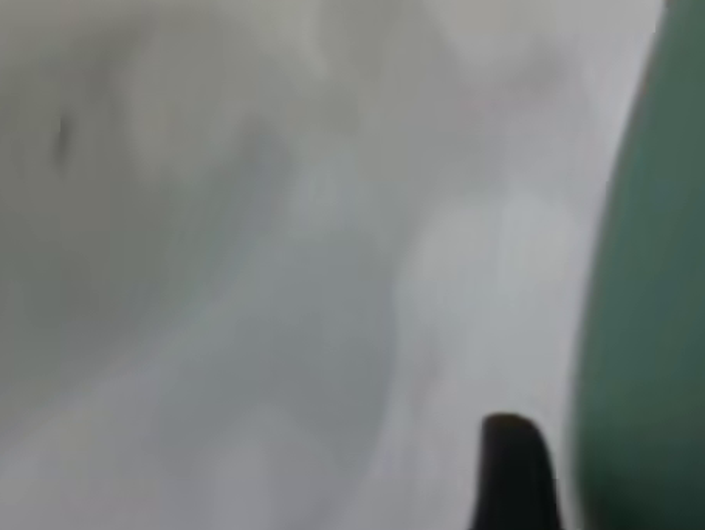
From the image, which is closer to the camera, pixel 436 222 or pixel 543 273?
pixel 436 222

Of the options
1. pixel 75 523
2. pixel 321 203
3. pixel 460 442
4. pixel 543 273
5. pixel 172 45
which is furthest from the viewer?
pixel 543 273

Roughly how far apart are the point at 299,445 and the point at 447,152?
0.482 feet

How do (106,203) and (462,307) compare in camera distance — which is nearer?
(106,203)

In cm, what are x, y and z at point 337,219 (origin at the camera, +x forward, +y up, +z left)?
(32.4, 1.6, 0.5)

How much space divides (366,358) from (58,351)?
0.121 meters

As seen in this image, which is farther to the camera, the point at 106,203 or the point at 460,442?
the point at 460,442

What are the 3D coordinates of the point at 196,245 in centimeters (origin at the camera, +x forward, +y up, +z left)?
(27.3, 0.6, 4.5)

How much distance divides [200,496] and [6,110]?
113 millimetres

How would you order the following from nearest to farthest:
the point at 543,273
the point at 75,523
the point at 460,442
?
the point at 75,523
the point at 460,442
the point at 543,273

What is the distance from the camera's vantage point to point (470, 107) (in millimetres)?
405

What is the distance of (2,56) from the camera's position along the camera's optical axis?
23.4 centimetres

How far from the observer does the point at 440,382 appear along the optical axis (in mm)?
360

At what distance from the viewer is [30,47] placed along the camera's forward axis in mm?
241

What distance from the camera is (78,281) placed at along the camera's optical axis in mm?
241

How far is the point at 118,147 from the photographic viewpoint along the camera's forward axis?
256 millimetres

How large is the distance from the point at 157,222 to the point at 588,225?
0.925 feet

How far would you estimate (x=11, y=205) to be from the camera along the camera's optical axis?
0.230 m

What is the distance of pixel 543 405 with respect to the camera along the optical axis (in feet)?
1.385

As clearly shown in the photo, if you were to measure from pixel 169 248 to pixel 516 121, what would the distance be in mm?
222

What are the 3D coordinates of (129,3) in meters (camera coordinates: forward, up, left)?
(0.267, 0.073, 0.062)

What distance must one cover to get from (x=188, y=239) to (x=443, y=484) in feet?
0.479

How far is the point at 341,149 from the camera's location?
0.331 meters
